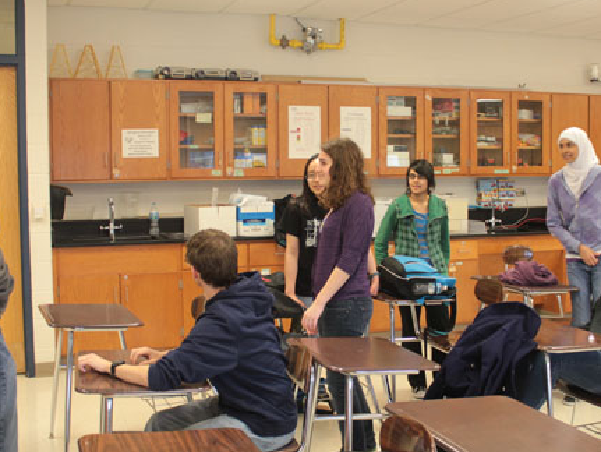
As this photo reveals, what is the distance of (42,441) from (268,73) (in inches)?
139

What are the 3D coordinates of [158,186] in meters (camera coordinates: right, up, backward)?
(-1.15, 0.32, -5.94)

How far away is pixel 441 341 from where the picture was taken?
3.93 m

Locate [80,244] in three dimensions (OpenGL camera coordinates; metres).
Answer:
(-1.56, -0.13, -5.19)

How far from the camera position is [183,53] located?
5934 millimetres

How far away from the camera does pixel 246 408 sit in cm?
238

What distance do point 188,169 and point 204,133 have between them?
1.02 ft

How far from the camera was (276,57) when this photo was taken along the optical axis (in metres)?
6.18

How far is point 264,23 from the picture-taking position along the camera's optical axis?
6116 mm

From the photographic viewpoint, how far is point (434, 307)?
4223mm

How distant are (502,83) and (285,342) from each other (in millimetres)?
4303

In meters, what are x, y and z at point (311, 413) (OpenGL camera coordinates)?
(0.04, -0.70, -2.76)

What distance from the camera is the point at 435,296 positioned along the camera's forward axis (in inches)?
155

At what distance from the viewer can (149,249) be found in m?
5.38

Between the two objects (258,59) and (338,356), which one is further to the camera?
(258,59)

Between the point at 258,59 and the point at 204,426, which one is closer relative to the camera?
the point at 204,426

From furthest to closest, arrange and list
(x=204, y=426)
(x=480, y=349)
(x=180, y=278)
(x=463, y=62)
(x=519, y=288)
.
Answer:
1. (x=463, y=62)
2. (x=180, y=278)
3. (x=519, y=288)
4. (x=480, y=349)
5. (x=204, y=426)

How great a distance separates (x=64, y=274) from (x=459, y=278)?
10.4 feet

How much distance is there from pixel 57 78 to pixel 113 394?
140 inches

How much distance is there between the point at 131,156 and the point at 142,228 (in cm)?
63

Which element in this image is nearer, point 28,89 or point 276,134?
point 28,89

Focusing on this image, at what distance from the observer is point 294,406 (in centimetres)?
248

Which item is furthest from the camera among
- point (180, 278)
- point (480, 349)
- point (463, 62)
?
point (463, 62)
